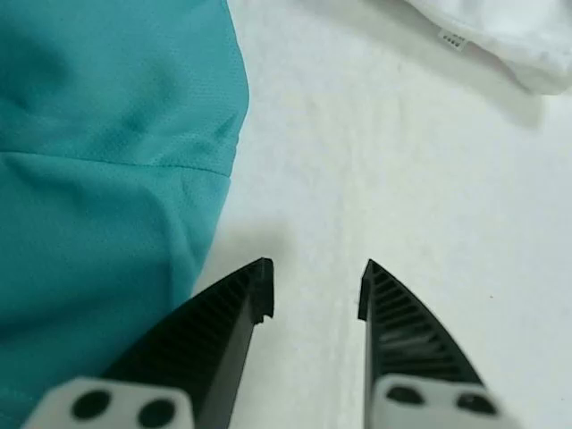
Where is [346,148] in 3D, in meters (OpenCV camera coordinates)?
(0.021, -0.028, 0.169)

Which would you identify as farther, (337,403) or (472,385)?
(337,403)

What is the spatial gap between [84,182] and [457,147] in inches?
6.11

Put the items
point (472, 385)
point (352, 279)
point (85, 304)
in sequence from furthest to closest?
point (352, 279) → point (85, 304) → point (472, 385)

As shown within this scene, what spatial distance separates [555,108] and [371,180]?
11.7 centimetres

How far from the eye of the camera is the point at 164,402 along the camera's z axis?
0.240 ft

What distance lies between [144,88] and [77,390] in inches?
3.96

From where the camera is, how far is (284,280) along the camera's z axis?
15.2 cm

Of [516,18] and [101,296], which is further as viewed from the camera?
[516,18]

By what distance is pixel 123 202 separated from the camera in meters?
0.136

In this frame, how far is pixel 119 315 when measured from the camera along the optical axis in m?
0.133

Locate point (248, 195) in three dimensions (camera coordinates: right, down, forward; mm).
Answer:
(-18, -7, 154)

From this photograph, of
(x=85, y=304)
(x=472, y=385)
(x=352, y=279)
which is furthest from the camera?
(x=352, y=279)

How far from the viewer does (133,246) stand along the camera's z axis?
13.6cm

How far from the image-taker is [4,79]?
128mm

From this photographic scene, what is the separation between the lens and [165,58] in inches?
5.50

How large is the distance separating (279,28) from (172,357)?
138 millimetres

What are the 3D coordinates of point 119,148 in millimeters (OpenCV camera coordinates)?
(-60, -23, 138)

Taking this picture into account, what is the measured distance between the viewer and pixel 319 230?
160 mm

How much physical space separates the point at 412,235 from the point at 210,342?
10.7 centimetres

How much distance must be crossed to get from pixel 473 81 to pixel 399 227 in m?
0.085

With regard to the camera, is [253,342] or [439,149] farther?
[439,149]

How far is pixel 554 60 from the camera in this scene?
0.178 metres
